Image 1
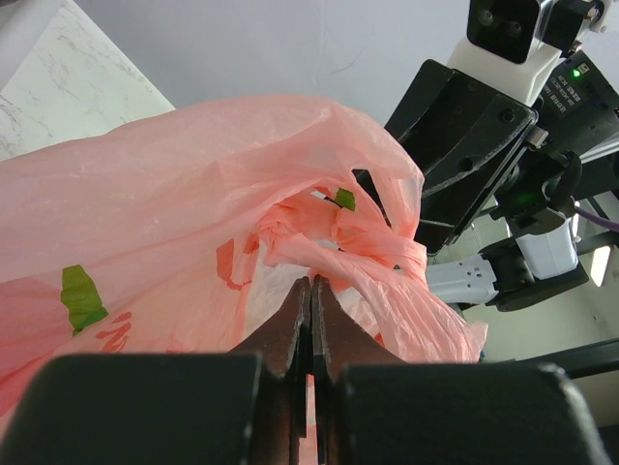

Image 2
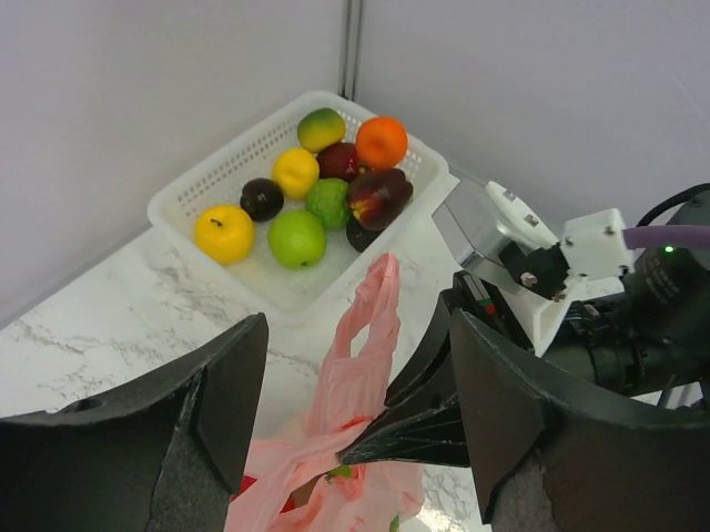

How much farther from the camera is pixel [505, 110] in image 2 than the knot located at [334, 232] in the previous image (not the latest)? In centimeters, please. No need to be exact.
53
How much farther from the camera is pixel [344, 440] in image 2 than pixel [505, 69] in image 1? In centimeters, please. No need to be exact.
3
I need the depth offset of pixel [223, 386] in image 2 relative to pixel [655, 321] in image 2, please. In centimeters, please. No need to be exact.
-10
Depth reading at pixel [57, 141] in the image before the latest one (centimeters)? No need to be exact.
34
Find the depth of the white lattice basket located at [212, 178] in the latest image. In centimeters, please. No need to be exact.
60
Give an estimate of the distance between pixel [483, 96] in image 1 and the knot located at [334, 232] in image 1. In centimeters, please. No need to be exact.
12
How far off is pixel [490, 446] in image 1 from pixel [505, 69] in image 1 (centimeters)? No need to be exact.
23
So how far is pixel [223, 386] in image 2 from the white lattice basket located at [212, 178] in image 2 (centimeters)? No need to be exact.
55
